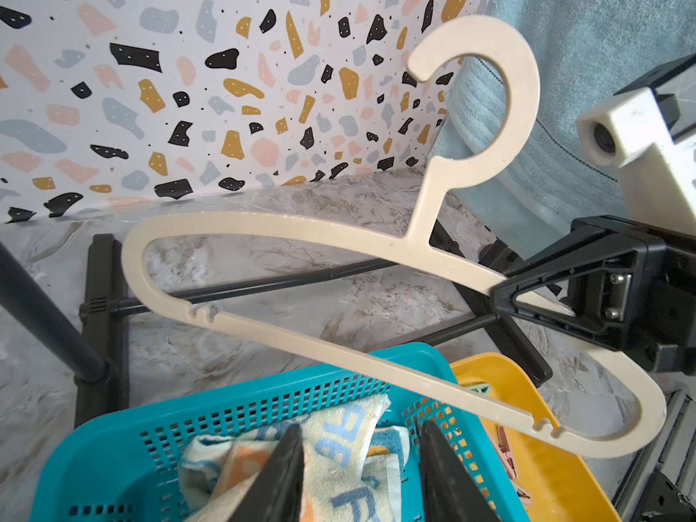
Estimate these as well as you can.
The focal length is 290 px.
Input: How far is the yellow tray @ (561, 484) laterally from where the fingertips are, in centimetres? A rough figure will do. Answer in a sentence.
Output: The lateral offset of the yellow tray @ (561, 484) from the gripper fingertips is 25 cm right.
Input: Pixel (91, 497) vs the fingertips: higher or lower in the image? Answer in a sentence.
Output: Pixel (91, 497) is lower in the image.
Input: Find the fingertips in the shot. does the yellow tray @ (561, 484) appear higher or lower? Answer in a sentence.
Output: The yellow tray @ (561, 484) is lower in the shot.
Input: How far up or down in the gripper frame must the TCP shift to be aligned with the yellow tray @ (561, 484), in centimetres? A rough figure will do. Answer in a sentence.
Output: The gripper's vertical error to the yellow tray @ (561, 484), expressed in its own frame, is 30 cm down.
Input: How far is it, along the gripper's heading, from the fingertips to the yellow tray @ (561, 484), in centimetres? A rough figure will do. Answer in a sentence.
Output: The approach-axis offset between the TCP and the yellow tray @ (561, 484) is 15 cm.
